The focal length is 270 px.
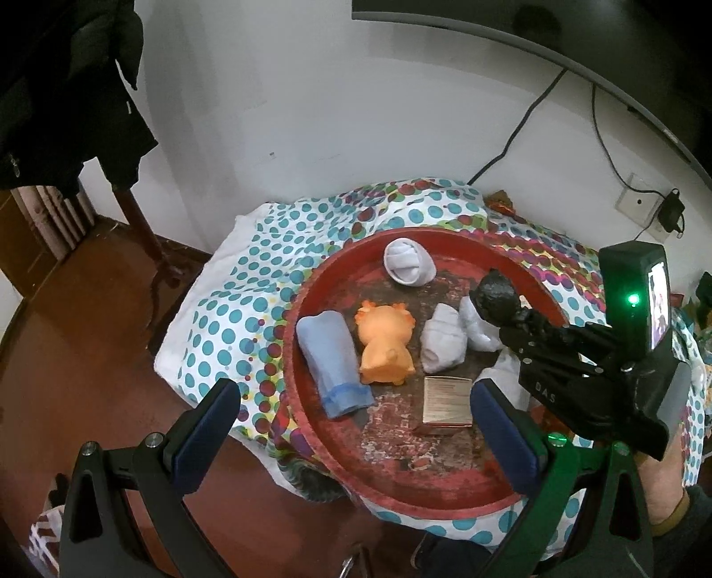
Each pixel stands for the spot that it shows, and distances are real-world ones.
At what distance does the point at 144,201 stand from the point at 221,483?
124.2 cm

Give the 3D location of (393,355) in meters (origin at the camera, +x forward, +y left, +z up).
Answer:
(0.220, -0.032, -0.044)

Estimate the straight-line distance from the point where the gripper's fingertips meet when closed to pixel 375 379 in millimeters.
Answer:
123

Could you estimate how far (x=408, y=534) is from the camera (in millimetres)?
579

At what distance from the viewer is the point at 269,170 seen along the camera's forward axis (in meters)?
0.61

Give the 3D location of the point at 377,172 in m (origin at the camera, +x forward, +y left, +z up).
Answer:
(0.517, -0.046, 0.266)

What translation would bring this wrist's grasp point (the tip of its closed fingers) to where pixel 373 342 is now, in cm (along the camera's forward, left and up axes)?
(11.3, -1.7, -0.1)

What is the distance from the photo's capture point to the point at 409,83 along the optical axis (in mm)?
347

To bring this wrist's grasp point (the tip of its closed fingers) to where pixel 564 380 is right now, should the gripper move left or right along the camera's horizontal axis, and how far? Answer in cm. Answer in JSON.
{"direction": "right", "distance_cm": 13.1}

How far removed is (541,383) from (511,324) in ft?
0.28

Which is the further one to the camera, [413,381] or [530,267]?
[530,267]

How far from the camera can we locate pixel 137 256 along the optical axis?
120.7 cm

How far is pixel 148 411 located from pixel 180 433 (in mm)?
1070

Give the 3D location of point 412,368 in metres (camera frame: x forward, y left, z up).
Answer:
(0.233, -0.051, -0.059)

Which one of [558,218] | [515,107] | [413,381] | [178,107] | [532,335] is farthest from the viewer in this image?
[178,107]

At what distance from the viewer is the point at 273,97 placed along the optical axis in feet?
1.45

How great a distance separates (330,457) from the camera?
0.18m

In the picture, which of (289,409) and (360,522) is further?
(360,522)

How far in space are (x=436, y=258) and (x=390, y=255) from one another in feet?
0.28

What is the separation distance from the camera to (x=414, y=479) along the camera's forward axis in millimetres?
203

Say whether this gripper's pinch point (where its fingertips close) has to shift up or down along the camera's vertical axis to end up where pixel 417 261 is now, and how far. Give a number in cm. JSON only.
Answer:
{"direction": "up", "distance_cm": 8.1}

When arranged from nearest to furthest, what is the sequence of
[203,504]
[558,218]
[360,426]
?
[360,426]
[558,218]
[203,504]

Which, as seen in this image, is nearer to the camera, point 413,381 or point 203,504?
point 413,381

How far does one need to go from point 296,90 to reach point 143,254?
1.36 metres

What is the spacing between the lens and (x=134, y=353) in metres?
0.88

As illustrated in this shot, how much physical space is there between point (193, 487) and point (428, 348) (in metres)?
0.23

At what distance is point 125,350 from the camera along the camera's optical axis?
88.9 centimetres
